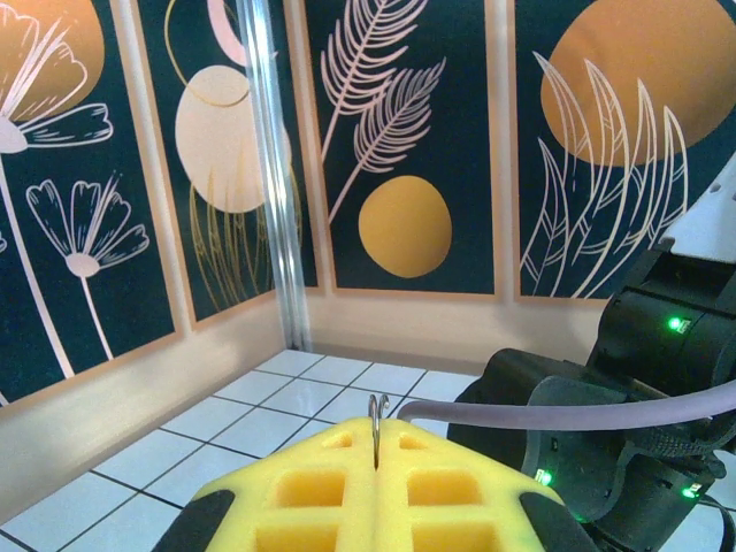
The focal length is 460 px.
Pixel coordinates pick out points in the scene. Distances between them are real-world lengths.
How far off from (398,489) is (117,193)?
2.195 feet

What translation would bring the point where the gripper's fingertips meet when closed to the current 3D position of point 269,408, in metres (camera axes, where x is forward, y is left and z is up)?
(0.580, 0.144, -0.159)

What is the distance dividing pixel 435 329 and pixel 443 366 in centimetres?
6.9

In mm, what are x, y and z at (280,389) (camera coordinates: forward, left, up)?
(729, 138, -178)

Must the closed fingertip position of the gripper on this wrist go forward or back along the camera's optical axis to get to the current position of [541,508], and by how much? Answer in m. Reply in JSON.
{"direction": "back", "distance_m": 0.033}

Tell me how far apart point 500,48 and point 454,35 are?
2.95 inches

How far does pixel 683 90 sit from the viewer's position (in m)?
0.58

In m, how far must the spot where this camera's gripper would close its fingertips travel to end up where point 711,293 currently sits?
0.20

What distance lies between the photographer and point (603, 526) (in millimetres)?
221

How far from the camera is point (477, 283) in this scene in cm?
76.8

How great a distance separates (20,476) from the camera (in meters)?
0.52

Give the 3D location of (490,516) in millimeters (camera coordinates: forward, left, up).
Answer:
(59, -16, -31)

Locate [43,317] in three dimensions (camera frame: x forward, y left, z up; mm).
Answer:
(541, 388, -47)

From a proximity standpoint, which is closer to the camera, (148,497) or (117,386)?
(148,497)

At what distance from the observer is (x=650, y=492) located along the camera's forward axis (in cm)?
21.1

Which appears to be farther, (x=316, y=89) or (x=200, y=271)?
(x=316, y=89)

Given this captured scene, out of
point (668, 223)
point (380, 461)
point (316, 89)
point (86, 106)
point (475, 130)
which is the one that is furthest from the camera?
point (316, 89)

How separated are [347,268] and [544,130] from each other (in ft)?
1.37

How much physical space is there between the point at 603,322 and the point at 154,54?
0.70 meters

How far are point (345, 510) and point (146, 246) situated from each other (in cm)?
68.4

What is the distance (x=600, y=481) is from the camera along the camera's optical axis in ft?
0.63

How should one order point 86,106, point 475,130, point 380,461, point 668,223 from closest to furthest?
point 380,461, point 86,106, point 668,223, point 475,130

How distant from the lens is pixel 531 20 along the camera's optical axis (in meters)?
0.64

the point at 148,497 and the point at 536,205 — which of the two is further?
the point at 536,205

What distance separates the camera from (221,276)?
0.79m

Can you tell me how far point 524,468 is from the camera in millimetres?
181

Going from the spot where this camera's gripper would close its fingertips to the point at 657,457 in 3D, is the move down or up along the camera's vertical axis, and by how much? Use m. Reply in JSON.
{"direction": "down", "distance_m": 0.048}
